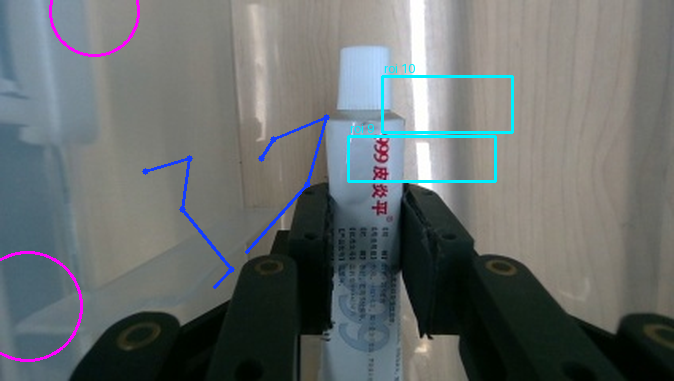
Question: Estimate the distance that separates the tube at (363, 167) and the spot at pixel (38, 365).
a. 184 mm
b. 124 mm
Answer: a

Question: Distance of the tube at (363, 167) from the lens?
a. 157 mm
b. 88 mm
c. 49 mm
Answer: b

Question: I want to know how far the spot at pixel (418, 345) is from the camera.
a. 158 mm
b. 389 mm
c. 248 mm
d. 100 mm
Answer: a

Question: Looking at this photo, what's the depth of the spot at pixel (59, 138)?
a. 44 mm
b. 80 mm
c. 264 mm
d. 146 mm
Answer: d

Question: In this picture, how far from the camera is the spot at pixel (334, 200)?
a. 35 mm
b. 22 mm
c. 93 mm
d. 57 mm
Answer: c

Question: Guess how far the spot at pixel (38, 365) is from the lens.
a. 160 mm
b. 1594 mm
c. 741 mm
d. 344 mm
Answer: a

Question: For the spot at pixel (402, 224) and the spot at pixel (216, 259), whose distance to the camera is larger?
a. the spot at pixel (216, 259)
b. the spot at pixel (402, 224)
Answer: a

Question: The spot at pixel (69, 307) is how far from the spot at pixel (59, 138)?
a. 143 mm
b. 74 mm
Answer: b

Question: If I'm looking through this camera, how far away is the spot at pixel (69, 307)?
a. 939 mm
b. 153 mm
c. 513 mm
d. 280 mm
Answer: b

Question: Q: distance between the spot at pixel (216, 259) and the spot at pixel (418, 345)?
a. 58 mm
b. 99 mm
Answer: b

